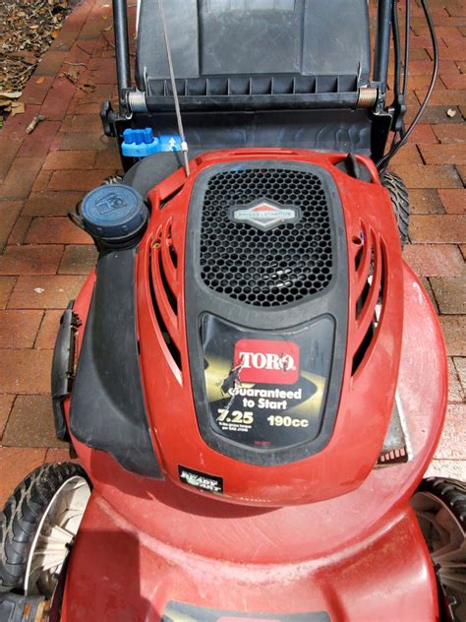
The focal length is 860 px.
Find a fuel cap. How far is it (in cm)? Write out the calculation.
Position in the image: (113, 212)
Opposite edges: (81, 213), (146, 210)
Size in the image = sqrt((146 - 81)**2 + (213 - 210)**2) = 65 px
Real size ~ 6.8 cm
Distance = focal length * real size / size in the image = 860 * 6.8 / 65 = 90.0 cm
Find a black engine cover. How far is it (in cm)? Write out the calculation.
Position in the image: (267, 308)
Opposite edges: (264, 160), (264, 465)
Size in the image = 465 - 160 = 305 px
Real size ~ 28.8 cm
Distance = focal length * real size / size in the image = 860 * 28.8 / 305 = 81.2 cm
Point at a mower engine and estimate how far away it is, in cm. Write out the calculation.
Position in the image: (259, 324)
Opposite edges: (250, 504), (267, 153)
Size in the image = sqrt((267 - 250)**2 + (504 - 153)**2) = 351 px
Real size ~ 33.8 cm
Distance = focal length * real size / size in the image = 860 * 33.8 / 351 = 82.8 cm
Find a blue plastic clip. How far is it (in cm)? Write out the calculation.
Position in the image: (147, 143)
Opposite edges: (122, 143), (180, 143)
Size in the image = 180 - 122 = 58 px
Real size ~ 7.6 cm
Distance = focal length * real size / size in the image = 860 * 7.6 / 58 = 112.7 cm
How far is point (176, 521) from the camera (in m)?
0.968
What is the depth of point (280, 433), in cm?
80.3
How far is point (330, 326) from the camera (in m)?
0.815
